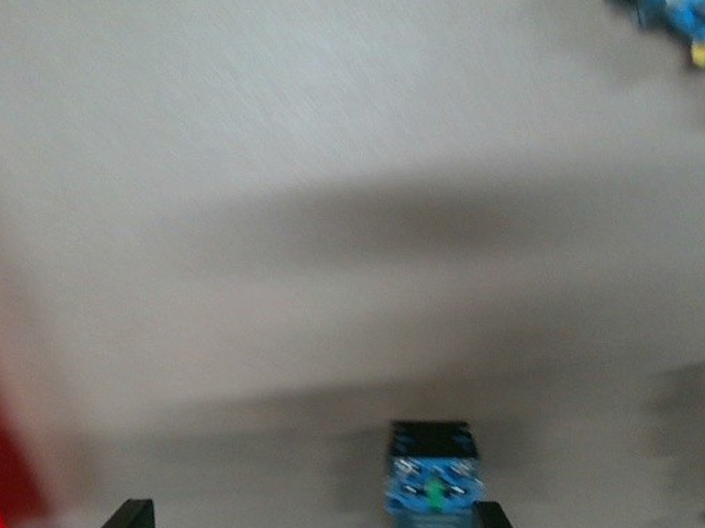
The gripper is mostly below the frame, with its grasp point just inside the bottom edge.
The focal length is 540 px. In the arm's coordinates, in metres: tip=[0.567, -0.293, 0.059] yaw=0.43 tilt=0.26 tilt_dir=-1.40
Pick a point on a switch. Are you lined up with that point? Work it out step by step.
Switch: at (430, 527)
Spot straight below the gripper: (333, 407)
Gap right in the image ≈ 0.039 m
Gap up in the image ≈ -0.033 m
Image right, in the arm's axes = (cos(yaw), sin(yaw)) = (cos(0.43), sin(0.43)) = (0.909, 0.417)
Image up, in the arm's axes = (-sin(yaw), cos(yaw)) = (-0.417, 0.909)
Move = gap right × image right + gap up × image up = 0.039 × (0.909, 0.417) + (-0.033) × (-0.417, 0.909) = (0.049, -0.014) m
Target = tip + move = (0.567, -0.293) + (0.049, -0.014) = (0.616, -0.307) m
Length of the move = √(0.049² + (-0.014)²) = 0.051 m
Lined up (within 0.02 m)? 0.051 ≥ 0.02, so no
